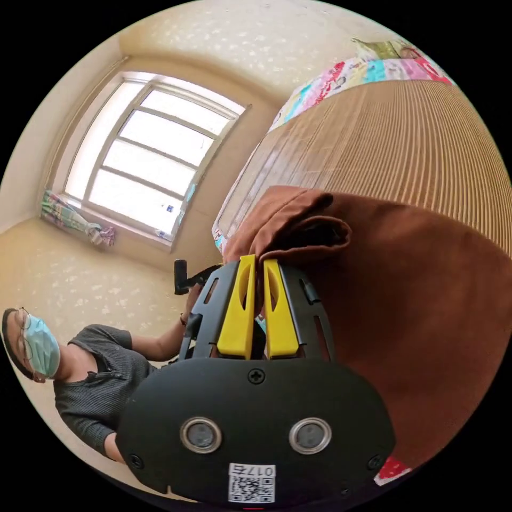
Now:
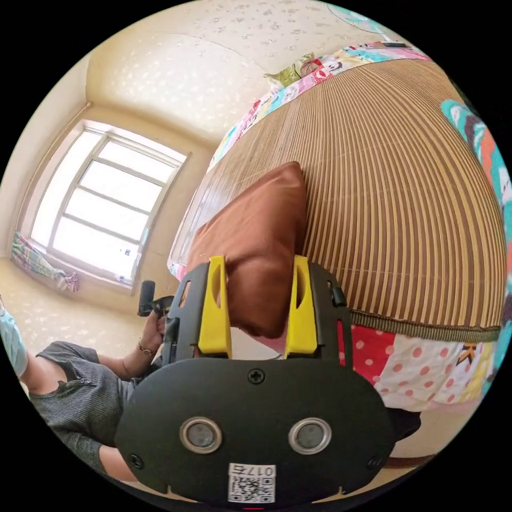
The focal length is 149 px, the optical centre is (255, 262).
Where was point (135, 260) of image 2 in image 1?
[178, 217]
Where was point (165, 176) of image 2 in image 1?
[218, 127]
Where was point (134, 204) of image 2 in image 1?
[180, 156]
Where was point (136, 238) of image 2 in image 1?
[181, 193]
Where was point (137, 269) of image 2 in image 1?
[179, 227]
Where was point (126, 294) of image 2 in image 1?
[165, 251]
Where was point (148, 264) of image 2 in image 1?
[192, 223]
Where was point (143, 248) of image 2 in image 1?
[188, 206]
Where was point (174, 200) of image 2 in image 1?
[227, 156]
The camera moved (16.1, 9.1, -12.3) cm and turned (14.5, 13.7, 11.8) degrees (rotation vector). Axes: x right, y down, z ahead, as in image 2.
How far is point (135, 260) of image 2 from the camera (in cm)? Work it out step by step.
In image 1: (178, 217)
Lens distortion: too large to triangulate
Depth by eye ~ 144.8 cm
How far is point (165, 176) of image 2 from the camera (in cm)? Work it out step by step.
In image 1: (218, 127)
Lens distortion: too large to triangulate
Depth by eye ~ 163.1 cm
